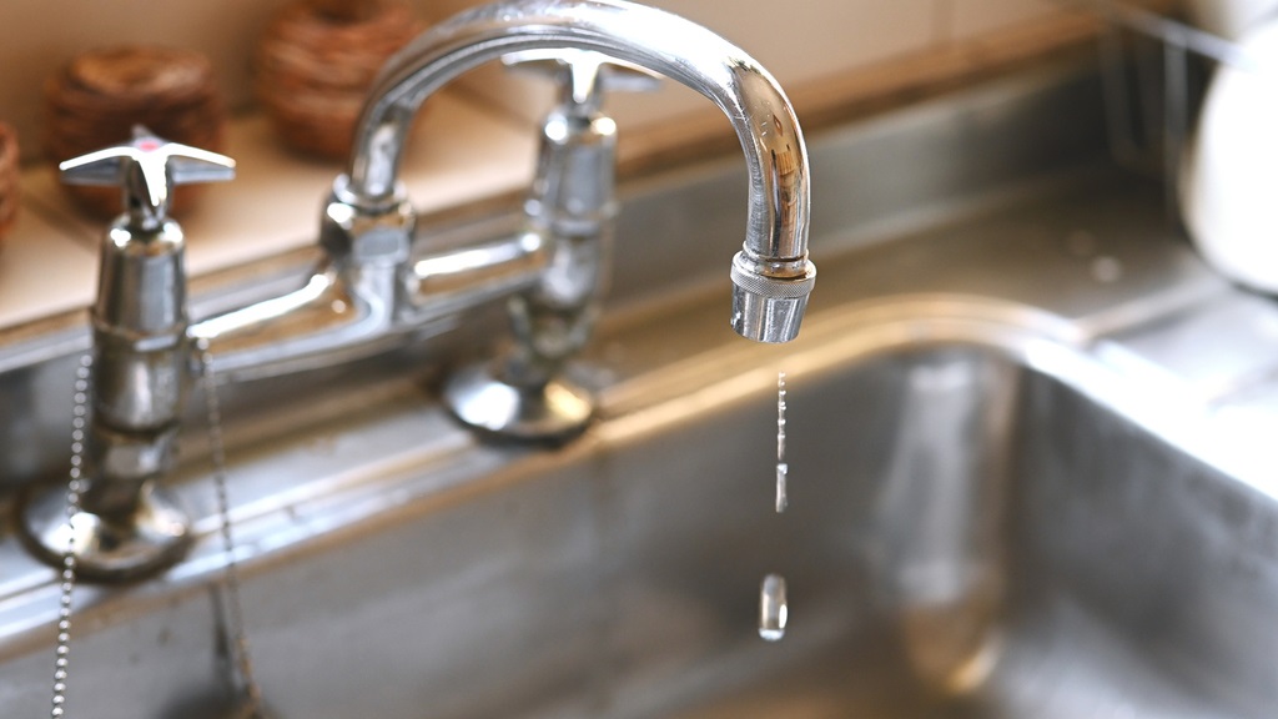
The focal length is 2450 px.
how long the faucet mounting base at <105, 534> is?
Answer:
6.3 centimeters
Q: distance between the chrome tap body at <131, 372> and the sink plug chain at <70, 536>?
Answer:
7.5 centimeters
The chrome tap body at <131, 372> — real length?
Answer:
15.6 centimeters
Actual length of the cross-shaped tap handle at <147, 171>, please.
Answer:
5.8 centimeters
